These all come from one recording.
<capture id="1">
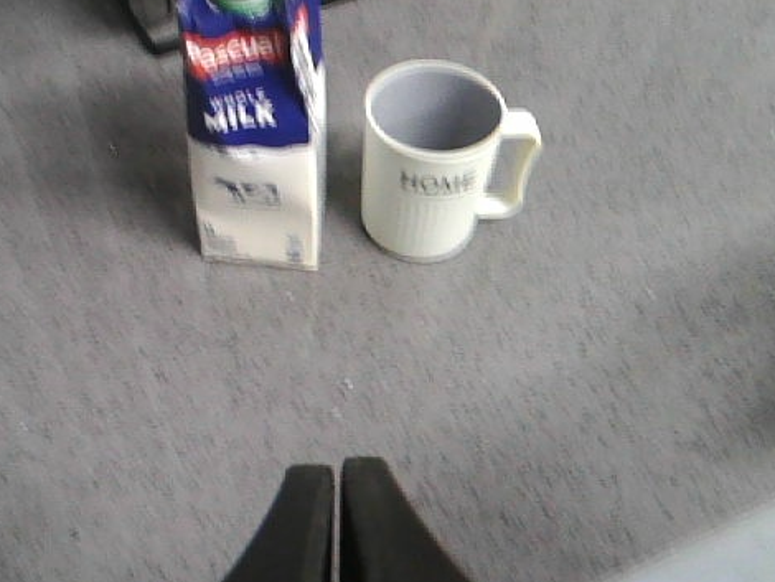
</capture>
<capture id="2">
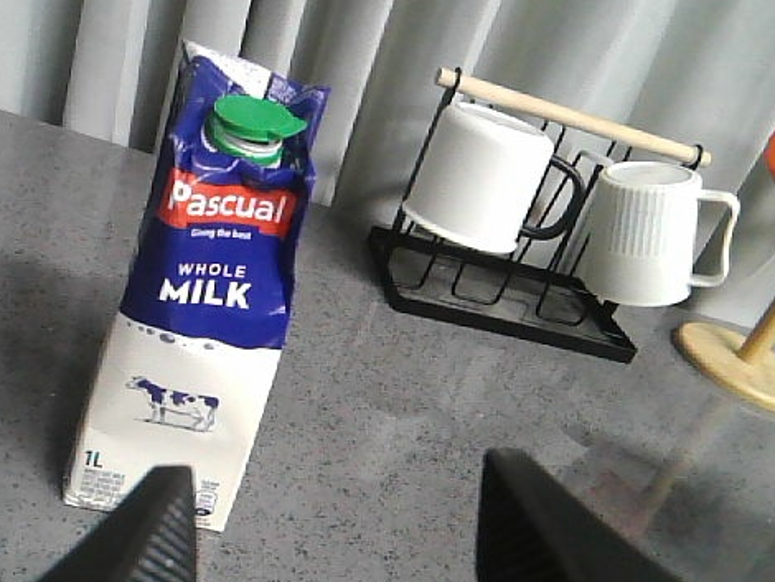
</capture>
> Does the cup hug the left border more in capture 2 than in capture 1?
no
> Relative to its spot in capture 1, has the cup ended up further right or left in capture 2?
right
